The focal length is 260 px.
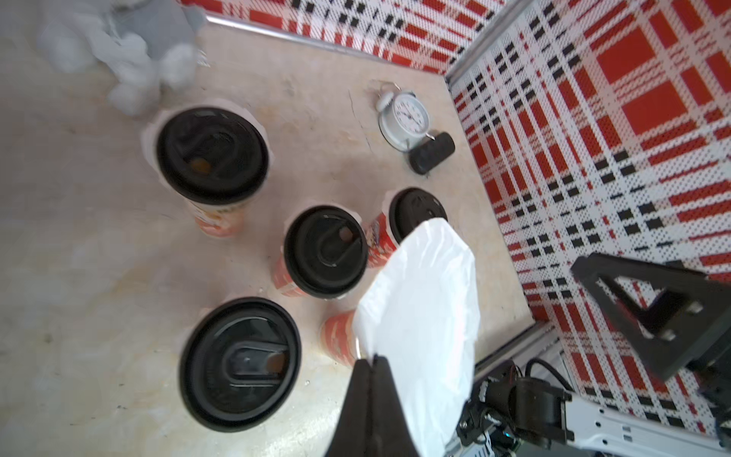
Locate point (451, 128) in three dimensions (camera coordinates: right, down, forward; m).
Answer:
(0.236, -0.260, 0.736)

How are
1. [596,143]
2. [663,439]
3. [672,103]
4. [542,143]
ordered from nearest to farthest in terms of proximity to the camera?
[663,439]
[672,103]
[596,143]
[542,143]

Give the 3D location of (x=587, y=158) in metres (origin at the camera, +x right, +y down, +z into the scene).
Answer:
(0.500, -0.143, 0.589)

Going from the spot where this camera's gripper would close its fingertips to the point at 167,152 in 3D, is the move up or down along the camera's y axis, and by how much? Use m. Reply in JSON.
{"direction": "up", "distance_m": 0.106}

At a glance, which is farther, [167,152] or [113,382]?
[113,382]

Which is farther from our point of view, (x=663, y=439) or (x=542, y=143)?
(x=542, y=143)

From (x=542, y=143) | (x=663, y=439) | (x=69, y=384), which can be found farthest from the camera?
(x=542, y=143)

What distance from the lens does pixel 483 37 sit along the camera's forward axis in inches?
28.74

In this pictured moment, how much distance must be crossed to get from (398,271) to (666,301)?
208mm

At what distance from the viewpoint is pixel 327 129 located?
0.52 m

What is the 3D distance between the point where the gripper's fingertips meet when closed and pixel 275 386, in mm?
139

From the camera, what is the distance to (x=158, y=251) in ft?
1.09

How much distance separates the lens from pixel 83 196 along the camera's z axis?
0.31 m

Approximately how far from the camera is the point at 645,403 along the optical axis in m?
0.57

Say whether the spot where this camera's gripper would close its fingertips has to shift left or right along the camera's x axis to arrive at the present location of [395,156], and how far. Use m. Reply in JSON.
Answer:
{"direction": "right", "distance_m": 0.059}

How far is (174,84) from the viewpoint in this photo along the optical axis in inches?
15.29

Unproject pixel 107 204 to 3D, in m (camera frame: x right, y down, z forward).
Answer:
(-0.329, -0.025, 0.323)

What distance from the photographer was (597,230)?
0.59 meters

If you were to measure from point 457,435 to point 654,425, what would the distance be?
270mm

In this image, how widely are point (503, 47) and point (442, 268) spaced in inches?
32.72

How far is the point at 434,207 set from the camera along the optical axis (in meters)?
0.34

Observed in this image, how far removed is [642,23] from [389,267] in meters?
0.74

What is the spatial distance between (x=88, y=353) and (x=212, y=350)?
0.22m

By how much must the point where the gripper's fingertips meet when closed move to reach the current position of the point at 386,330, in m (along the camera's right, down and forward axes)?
(0.007, -0.009, 0.013)

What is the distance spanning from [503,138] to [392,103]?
384 millimetres

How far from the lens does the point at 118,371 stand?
0.28 m

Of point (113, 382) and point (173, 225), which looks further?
point (173, 225)
